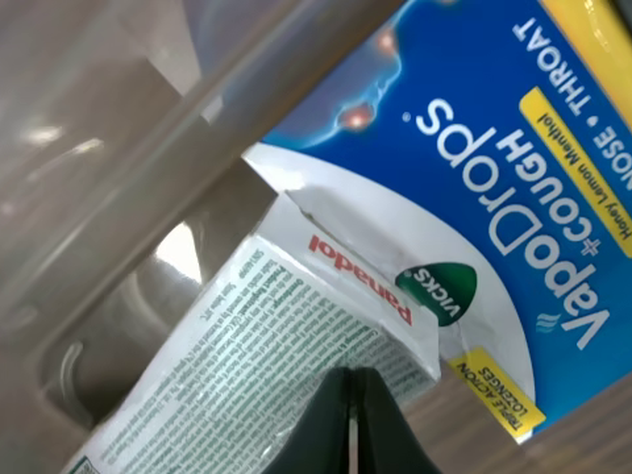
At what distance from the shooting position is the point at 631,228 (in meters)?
0.091

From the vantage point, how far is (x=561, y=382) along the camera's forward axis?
4.21 inches

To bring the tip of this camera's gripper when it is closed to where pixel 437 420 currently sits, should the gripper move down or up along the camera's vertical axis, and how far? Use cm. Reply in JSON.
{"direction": "down", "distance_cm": 3.4}

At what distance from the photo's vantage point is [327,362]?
9.3 cm

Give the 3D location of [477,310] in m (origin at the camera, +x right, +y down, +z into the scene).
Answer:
(0.038, 0.017, 0.098)

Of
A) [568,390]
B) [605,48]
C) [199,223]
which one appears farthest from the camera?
[199,223]

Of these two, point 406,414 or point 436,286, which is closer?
point 436,286

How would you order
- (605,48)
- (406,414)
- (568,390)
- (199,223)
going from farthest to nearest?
(406,414), (199,223), (568,390), (605,48)

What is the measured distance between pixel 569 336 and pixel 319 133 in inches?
3.10

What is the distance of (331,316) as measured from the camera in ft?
0.293

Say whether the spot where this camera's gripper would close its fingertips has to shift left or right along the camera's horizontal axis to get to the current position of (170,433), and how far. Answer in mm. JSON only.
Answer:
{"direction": "left", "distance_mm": 43}

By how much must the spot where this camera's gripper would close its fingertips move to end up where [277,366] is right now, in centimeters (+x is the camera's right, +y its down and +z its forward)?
(-1.7, -0.5, 0.1)

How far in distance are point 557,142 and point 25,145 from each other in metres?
0.139

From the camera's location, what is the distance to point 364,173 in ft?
0.295

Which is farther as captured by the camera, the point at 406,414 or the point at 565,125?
the point at 406,414

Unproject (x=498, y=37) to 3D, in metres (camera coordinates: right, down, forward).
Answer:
(0.035, -0.039, 0.079)

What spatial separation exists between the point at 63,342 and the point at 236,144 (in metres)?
0.089

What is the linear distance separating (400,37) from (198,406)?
92 millimetres

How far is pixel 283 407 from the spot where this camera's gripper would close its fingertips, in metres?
0.017

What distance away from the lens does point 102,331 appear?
14.6 cm

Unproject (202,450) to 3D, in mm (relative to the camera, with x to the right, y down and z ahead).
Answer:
(-27, 52, 106)

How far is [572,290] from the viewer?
0.096m

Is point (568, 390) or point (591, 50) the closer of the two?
point (591, 50)

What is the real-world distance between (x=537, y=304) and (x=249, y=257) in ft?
0.224

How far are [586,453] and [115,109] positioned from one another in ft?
0.663

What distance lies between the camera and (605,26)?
7.8 centimetres

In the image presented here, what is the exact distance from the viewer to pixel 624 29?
0.080 meters
